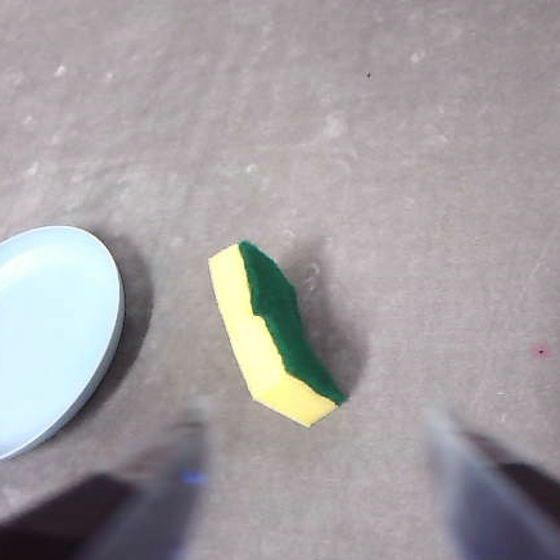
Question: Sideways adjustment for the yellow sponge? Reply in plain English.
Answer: It's 1.1 inches to the left.

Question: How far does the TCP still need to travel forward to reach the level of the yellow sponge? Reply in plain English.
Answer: Something like 6.9 inches.

